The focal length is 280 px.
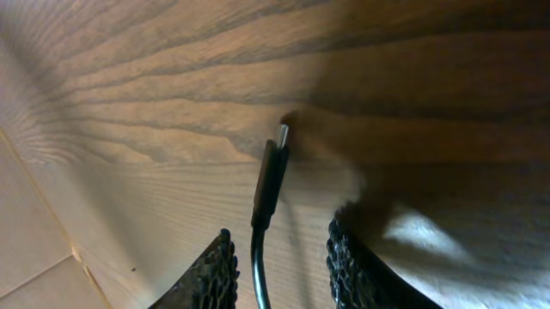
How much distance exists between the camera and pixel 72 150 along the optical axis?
28.6 cm

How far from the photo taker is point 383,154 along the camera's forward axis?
73 millimetres

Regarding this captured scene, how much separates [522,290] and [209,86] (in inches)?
4.30

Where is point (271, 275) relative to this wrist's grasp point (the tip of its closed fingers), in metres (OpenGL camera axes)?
(0.000, -0.026, -0.042)

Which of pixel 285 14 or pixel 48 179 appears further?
pixel 48 179

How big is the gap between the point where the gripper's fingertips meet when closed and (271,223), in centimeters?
2.4

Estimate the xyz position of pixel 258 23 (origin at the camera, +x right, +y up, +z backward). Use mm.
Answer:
(-4, 38, -80)

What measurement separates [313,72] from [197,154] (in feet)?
0.25

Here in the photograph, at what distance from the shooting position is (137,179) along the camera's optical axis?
0.20m

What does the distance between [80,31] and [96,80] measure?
28mm

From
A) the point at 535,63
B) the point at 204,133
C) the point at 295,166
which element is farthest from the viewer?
the point at 204,133

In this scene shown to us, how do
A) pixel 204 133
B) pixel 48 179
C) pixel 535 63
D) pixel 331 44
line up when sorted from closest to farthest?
pixel 535 63 < pixel 331 44 < pixel 204 133 < pixel 48 179

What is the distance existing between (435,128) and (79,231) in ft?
2.04

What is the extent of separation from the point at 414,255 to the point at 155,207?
17.3 centimetres

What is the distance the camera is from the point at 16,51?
25.9 centimetres

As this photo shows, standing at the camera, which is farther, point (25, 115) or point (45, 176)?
point (45, 176)

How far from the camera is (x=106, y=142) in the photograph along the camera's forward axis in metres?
0.21

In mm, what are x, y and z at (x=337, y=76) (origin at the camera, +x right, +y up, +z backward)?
(17, 20, -72)

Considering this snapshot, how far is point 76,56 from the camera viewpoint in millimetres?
174

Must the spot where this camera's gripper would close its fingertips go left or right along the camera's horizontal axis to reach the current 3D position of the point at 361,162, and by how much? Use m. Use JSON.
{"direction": "right", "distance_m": 0.025}

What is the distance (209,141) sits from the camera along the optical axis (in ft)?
0.40

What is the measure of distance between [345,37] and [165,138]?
4.34 inches

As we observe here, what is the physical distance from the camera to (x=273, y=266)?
13.1cm

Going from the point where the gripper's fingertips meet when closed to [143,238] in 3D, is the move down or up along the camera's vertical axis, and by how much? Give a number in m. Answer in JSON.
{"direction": "down", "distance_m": 0.043}

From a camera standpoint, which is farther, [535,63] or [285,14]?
[285,14]

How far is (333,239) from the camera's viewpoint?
3.53 inches

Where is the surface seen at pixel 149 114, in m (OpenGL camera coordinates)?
(-0.064, 0.020, -0.146)
